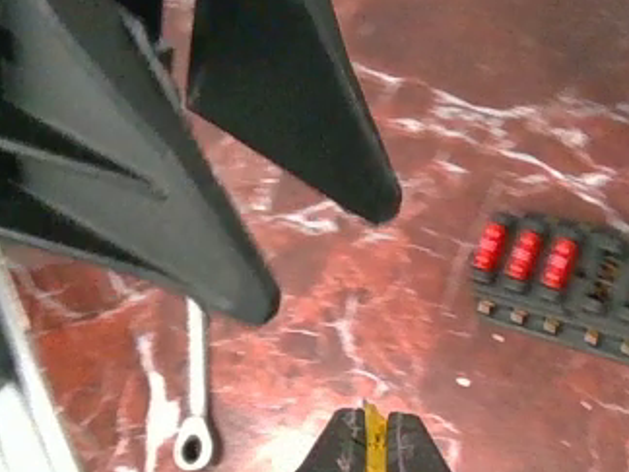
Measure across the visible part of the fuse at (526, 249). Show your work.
Real size ≈ 2.0 cm
Edges: (514, 279), (533, 232)
Size in pixels = √((533 - 514)² + (279 - 232)²) = 51 px
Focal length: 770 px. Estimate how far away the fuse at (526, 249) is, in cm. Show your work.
Depth = focal length · real size / size in pixels = 770 · 2.0 / 51 = 30.2 cm
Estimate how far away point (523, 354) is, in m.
0.329
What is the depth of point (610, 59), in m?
0.341
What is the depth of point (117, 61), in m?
0.135
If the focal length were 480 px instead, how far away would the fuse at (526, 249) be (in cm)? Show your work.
Depth = focal length · real size / size in pixels = 480 · 2.0 / 51 = 18.8 cm
